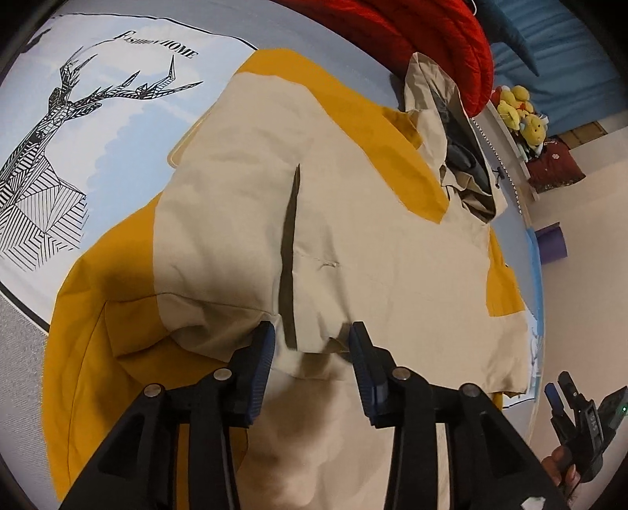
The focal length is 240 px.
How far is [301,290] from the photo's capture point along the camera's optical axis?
0.396 feet

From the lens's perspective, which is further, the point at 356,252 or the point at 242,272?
the point at 356,252

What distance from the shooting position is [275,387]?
0.390 ft

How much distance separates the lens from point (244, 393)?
0.069 meters

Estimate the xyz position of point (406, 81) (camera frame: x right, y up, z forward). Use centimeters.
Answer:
(16.5, 32.6, 31.1)

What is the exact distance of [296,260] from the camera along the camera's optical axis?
0.122 metres

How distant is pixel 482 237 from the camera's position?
0.304 meters

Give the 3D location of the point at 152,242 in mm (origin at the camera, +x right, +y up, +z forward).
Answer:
(-71, 10, 90)

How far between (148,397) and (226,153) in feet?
0.379

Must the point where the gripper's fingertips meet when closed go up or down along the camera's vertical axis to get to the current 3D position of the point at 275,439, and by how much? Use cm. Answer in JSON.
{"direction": "down", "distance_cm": 5.9}

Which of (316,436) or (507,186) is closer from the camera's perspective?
(316,436)

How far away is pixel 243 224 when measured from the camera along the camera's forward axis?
0.108 metres

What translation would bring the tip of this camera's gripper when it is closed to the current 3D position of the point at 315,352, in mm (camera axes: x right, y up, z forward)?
(2, -12, -6)

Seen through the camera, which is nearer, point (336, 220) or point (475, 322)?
point (336, 220)

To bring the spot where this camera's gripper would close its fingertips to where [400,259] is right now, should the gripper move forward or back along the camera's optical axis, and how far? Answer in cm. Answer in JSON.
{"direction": "forward", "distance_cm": 4.9}

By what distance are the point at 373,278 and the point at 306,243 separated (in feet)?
0.177

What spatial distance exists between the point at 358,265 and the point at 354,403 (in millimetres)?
91

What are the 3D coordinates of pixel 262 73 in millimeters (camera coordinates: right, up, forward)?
(-39, 149, 142)

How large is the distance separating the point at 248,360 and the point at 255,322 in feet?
0.079

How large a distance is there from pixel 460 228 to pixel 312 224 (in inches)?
9.17

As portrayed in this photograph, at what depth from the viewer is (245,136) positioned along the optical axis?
0.118m

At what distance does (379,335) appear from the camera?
0.153 m

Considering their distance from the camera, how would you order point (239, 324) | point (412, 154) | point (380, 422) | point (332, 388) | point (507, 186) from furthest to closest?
1. point (507, 186)
2. point (412, 154)
3. point (332, 388)
4. point (239, 324)
5. point (380, 422)

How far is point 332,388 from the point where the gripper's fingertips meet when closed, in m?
0.043

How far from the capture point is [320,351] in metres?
0.125

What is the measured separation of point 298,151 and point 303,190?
0.091 ft

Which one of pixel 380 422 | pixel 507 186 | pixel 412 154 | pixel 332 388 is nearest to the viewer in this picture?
pixel 380 422
